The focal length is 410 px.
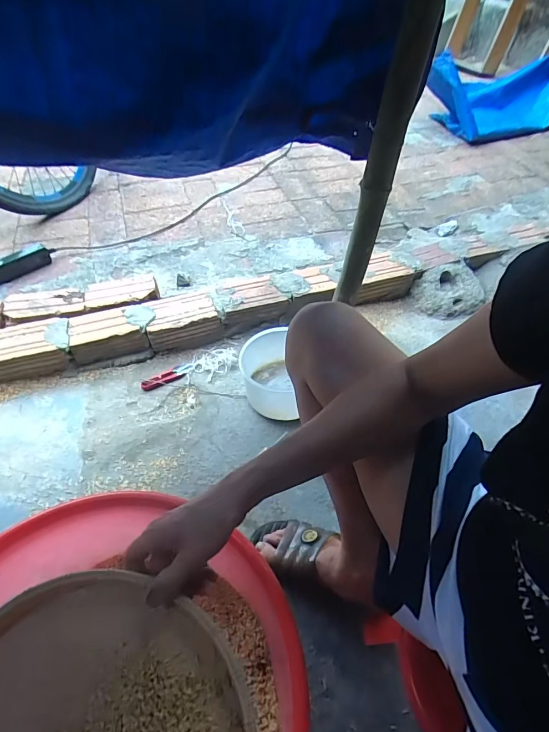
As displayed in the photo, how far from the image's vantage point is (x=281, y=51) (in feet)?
1.91

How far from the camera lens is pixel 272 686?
1.677 ft

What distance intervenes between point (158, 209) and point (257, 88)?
0.91 m

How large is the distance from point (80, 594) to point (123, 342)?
0.64m

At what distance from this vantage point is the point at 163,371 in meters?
0.94

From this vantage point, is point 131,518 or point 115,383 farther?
point 115,383

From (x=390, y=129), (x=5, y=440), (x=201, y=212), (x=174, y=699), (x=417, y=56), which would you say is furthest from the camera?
(x=201, y=212)

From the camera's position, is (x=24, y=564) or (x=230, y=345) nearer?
(x=24, y=564)

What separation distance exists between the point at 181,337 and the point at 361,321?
0.57m

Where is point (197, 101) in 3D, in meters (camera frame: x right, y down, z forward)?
(-0.135, -0.465, 0.728)

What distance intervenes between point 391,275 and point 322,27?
1.819 ft

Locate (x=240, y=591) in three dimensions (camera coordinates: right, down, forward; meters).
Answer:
(-0.048, 0.320, 0.588)

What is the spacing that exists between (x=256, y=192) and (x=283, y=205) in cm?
13.7

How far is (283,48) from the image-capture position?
22.75 inches

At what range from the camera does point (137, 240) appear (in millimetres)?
1257

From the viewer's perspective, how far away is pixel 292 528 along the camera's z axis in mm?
667

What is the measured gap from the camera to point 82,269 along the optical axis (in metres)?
1.17

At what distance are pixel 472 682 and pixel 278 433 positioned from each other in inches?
21.04

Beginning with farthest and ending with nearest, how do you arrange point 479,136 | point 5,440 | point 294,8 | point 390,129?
point 479,136 → point 5,440 → point 390,129 → point 294,8

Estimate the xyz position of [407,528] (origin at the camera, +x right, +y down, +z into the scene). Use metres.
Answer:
(0.149, 0.182, 0.466)

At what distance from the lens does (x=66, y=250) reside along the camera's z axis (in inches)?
47.77

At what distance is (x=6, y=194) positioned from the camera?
1198mm

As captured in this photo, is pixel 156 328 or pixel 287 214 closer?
pixel 156 328
